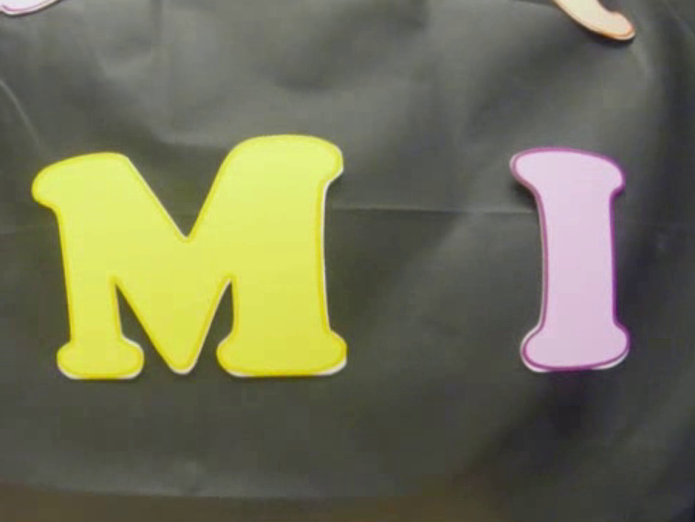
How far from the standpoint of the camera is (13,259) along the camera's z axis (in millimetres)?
430

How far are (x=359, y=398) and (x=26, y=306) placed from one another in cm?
41.8

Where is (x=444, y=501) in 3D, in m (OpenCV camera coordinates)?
(0.157, 0.360, 0.538)

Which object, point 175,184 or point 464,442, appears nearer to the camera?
point 175,184

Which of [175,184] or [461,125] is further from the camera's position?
[461,125]

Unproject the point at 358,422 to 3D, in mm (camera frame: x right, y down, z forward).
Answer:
(18, 209, 495)

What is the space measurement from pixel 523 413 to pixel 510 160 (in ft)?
1.149

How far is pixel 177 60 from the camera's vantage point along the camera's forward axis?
0.470 m

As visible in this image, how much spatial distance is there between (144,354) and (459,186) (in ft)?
1.389

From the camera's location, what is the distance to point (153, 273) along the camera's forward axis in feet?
1.504

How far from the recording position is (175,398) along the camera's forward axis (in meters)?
0.462

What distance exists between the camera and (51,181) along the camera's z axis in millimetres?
439

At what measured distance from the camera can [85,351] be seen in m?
0.442

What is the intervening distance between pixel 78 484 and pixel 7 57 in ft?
2.227

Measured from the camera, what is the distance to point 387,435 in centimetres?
50.1

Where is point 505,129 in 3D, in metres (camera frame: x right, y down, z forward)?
(0.203, -0.192, 0.515)

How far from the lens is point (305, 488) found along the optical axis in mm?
486

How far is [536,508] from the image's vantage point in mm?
572

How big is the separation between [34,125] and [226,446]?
1.686ft

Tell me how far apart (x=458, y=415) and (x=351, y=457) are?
0.145 meters

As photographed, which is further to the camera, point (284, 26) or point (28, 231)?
point (284, 26)
